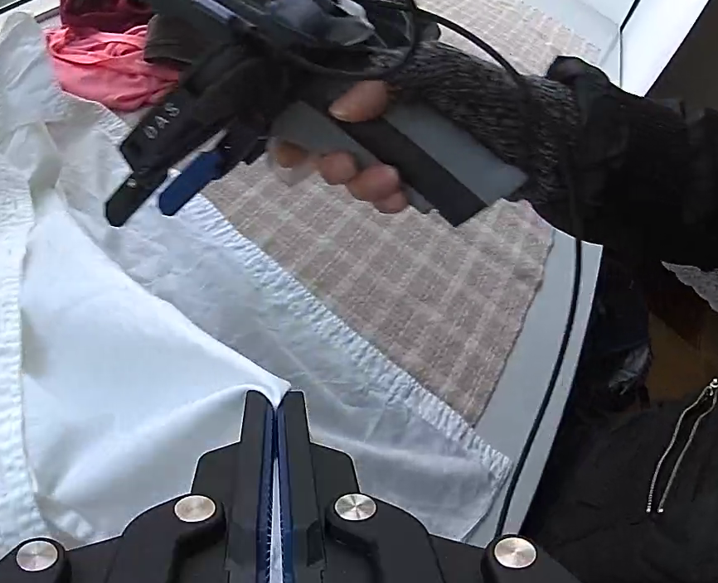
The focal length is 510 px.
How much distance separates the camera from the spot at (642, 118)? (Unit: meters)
It's 0.218 m away.

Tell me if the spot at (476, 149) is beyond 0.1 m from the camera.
Yes.

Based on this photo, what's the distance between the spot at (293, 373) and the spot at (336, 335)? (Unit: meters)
About 0.045 m apart.

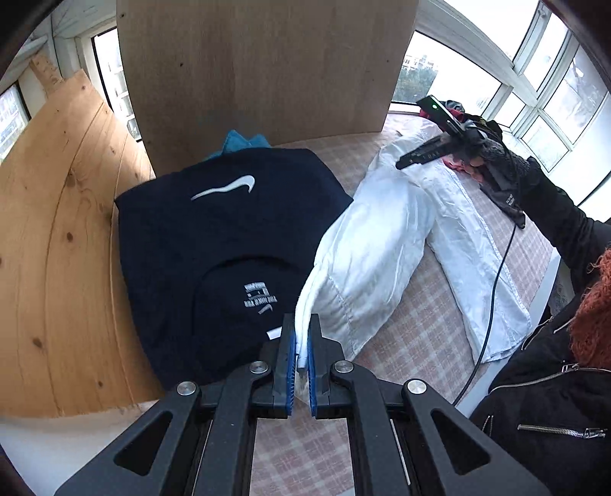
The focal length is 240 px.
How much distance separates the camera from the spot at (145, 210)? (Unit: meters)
It's 0.213 m away.

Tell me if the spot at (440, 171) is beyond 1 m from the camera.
No.

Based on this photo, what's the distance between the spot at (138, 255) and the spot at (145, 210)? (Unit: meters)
About 0.053 m apart.

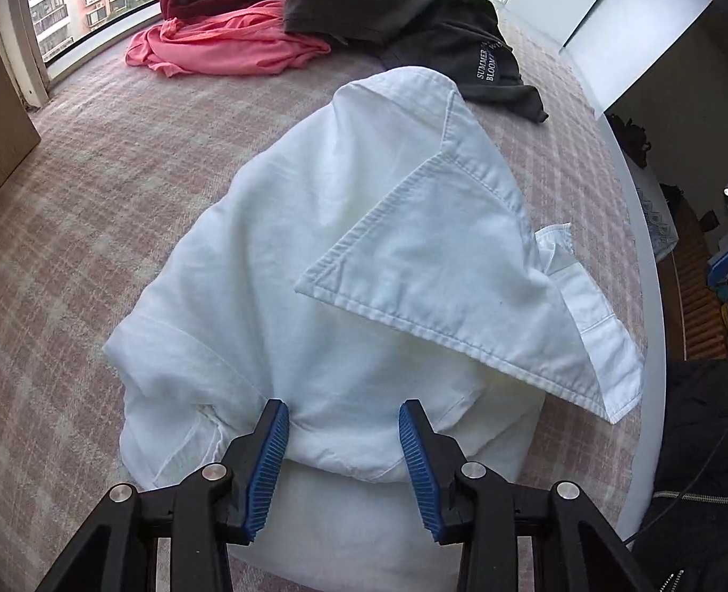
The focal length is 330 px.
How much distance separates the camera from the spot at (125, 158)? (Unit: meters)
It's 0.160 m away.

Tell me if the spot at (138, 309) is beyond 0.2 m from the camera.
No.

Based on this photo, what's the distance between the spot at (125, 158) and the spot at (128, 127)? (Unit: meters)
About 0.037 m apart.

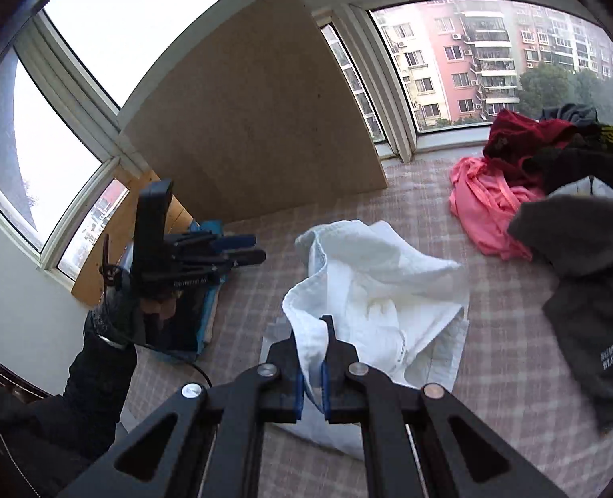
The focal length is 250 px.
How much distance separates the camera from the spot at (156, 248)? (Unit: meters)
It's 0.213 m away.

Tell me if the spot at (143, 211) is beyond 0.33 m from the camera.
No.

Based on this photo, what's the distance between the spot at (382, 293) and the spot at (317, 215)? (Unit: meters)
About 0.290 m apart.

